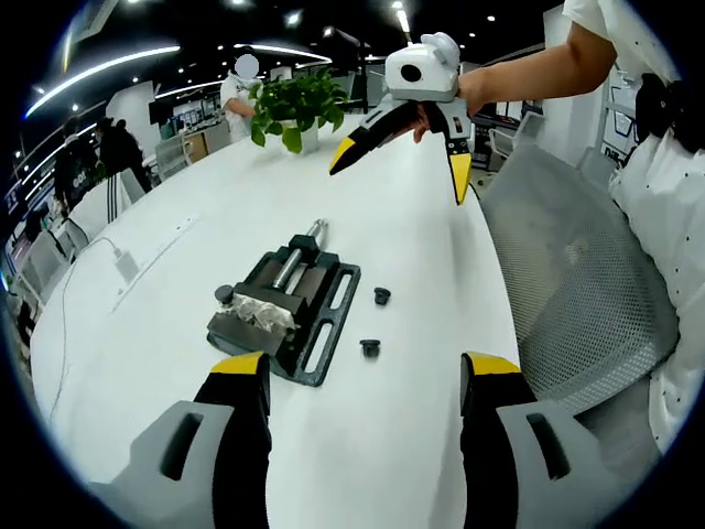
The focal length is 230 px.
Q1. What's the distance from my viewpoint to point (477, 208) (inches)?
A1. about 16.0 inches

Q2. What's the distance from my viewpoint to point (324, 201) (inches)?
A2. about 17.1 inches

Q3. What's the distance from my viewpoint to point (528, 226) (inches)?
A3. about 11.2 inches

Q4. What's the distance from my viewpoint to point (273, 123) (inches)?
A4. about 23.6 inches

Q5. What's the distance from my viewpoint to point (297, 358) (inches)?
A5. about 7.4 inches

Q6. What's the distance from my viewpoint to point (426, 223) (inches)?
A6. about 14.4 inches

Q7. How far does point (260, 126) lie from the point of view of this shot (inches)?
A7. about 23.4 inches

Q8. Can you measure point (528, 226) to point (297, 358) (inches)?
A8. about 13.8 inches

